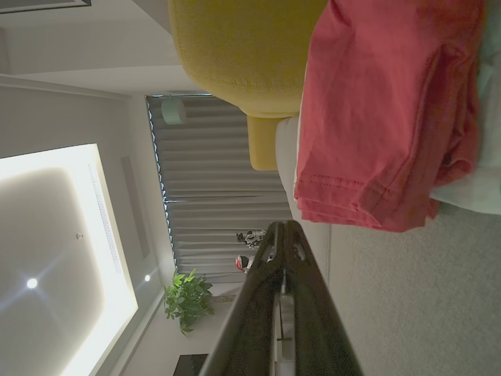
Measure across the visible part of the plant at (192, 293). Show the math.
True span: about 68.6 cm
Endpoints: (167, 315), (207, 282)
Span in pixels = sqrt((207 - 167)^2 + (315 - 282)^2) = 52 px
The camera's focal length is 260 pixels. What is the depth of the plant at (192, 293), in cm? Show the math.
Distance = focal length * true span / span in pixels = 260 * 68.6 / 52 = 343.0 cm
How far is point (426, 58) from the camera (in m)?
0.106
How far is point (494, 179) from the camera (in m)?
0.119
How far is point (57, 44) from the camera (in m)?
1.553
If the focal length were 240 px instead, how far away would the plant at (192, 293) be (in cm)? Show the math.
Distance = focal length * true span / span in pixels = 240 * 68.6 / 52 = 316.6 cm
